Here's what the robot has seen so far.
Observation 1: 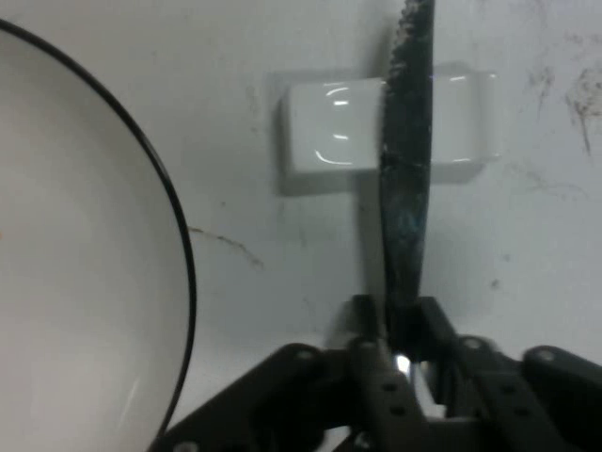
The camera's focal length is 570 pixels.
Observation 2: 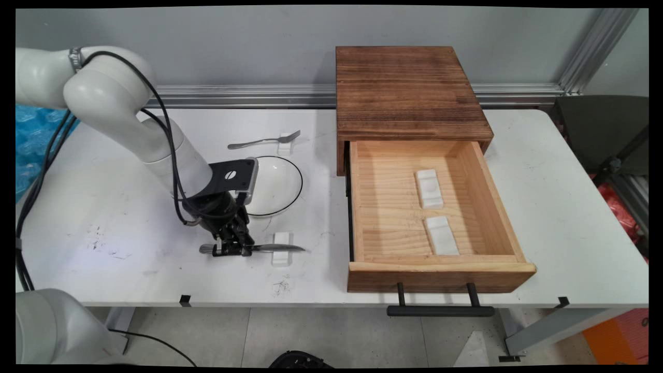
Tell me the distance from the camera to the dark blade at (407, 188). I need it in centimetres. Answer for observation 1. About 18.4 centimetres from the camera.
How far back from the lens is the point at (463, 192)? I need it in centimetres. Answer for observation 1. 20.7 centimetres, roughly.
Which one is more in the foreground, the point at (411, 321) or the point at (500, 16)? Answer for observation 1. It looks like the point at (411, 321) is nearer.
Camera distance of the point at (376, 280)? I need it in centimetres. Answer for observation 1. It's 20.6 centimetres away.
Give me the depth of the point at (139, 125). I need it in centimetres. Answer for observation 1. The point at (139, 125) sits about 20.0 centimetres away.
